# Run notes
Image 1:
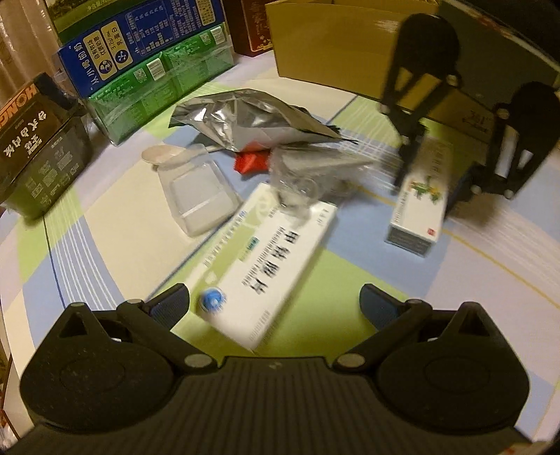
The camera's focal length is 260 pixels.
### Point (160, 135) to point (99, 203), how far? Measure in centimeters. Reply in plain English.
Taking depth into account, point (160, 135) and point (99, 203) are 12.7 centimetres apart.

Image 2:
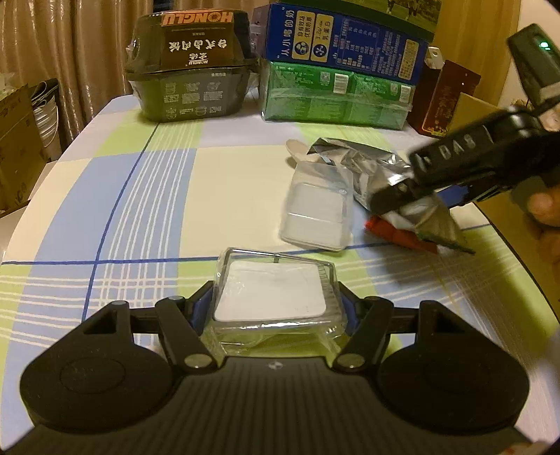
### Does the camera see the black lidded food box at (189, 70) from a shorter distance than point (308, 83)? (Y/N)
Y.

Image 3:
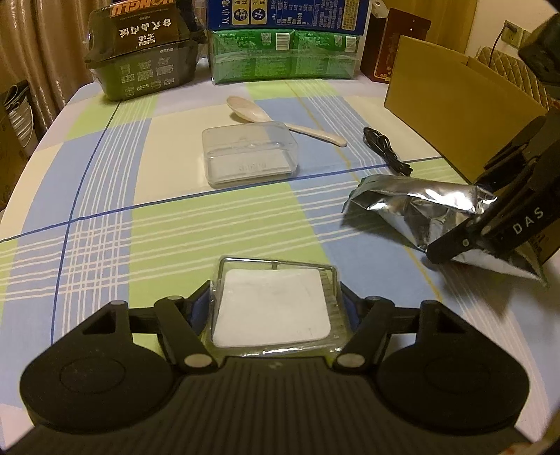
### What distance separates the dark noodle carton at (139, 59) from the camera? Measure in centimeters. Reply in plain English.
The picture puts the dark noodle carton at (139, 59) at a depth of 28.7 centimetres.

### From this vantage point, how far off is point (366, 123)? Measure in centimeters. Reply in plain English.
The z-distance from the camera to point (366, 123) is 32.5 centimetres.

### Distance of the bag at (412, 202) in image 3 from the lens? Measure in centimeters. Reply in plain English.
The bag at (412, 202) in image 3 sits 16.4 centimetres from the camera.

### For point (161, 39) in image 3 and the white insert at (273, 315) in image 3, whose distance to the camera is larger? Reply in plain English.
Measured from the camera, the farther of point (161, 39) in image 3 and the white insert at (273, 315) in image 3 is point (161, 39) in image 3.

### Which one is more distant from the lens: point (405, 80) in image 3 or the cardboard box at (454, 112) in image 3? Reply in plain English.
Between point (405, 80) in image 3 and the cardboard box at (454, 112) in image 3, the object deeper in the scene is point (405, 80) in image 3.

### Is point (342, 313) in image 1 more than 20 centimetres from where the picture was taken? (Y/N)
N.

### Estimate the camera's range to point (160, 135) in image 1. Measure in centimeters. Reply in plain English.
The distance from the camera to point (160, 135) in image 1 is 32.6 centimetres.

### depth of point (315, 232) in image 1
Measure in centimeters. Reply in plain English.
Relative to the camera, point (315, 232) in image 1 sits at a depth of 18.2 centimetres.

